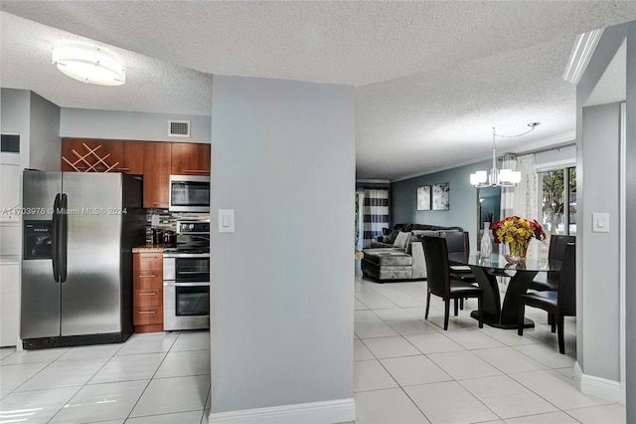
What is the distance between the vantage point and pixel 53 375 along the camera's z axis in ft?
8.18

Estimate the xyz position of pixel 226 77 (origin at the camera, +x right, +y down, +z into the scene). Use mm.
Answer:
(-520, -762, 1851)

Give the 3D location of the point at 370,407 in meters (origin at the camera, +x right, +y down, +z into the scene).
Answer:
(0.33, 1.24, 2.08)

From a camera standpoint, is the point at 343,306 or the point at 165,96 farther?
the point at 165,96

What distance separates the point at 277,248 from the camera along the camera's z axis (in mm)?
1916

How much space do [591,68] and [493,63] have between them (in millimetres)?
632

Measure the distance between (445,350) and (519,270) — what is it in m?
1.05

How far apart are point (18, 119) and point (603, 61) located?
4.54m

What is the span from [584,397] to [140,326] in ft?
12.6

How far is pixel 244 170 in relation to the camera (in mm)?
1873

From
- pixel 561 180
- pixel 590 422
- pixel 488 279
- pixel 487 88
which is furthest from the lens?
pixel 561 180

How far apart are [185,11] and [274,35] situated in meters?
0.37

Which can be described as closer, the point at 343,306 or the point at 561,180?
the point at 343,306

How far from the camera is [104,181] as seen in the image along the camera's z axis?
309 cm

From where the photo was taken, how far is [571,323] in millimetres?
3729

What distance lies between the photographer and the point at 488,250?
400 centimetres

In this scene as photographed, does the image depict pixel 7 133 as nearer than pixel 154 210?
Yes

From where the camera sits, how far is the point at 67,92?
307 centimetres

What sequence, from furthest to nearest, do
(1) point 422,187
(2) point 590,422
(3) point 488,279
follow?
(1) point 422,187
(3) point 488,279
(2) point 590,422

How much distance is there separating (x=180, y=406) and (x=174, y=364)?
0.66 meters

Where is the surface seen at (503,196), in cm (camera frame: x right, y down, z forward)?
(328, -27, 579)

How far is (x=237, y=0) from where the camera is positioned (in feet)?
4.08

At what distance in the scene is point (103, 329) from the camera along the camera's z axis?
10.1 feet
